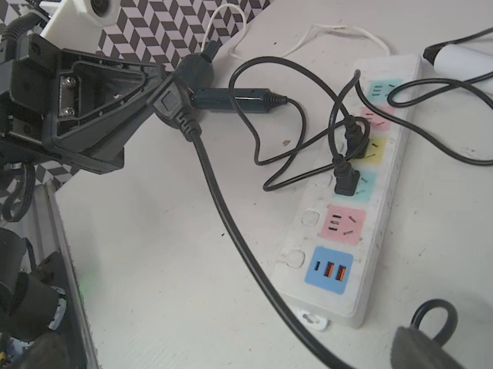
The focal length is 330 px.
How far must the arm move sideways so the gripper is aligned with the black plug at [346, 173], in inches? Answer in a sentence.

Lining my fingers up with the black plug at [346, 173] takes a sideways move of 4.9 inches to the right.

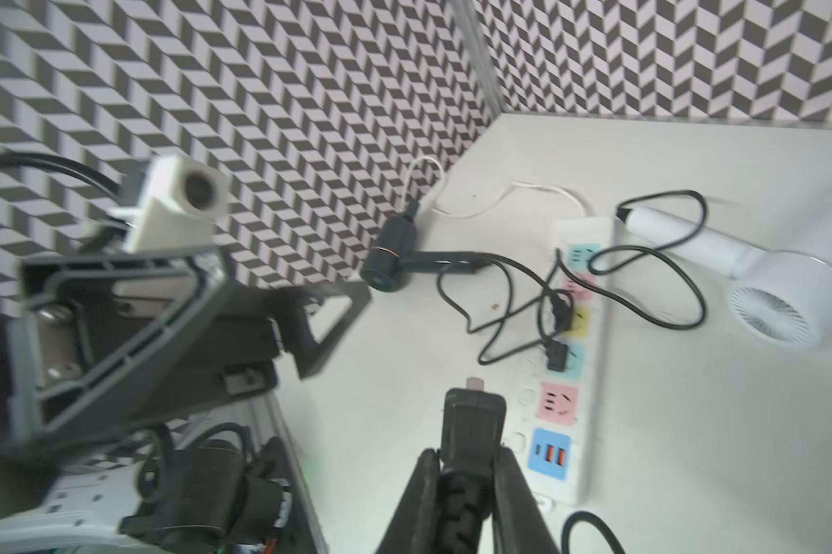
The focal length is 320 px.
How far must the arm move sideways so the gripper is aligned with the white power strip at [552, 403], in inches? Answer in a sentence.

Lining my fingers up with the white power strip at [552, 403] takes a sideways move of 3.9 inches to the right.

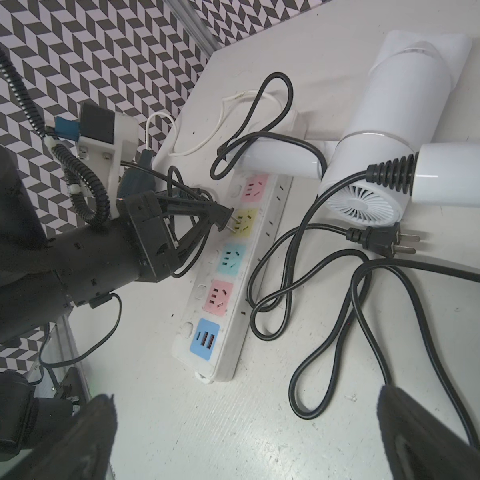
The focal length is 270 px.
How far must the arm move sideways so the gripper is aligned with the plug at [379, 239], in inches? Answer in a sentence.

Lining my fingers up with the plug at [379, 239] takes a sideways move of 4.6 inches to the right.

